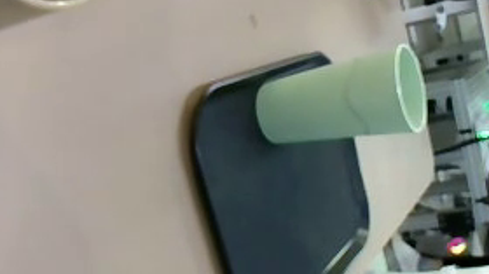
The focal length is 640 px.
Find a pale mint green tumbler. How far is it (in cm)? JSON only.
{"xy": [372, 95], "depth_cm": 58.5}
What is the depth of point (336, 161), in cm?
81.1
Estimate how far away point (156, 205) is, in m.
0.494
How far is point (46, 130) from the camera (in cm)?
39.8
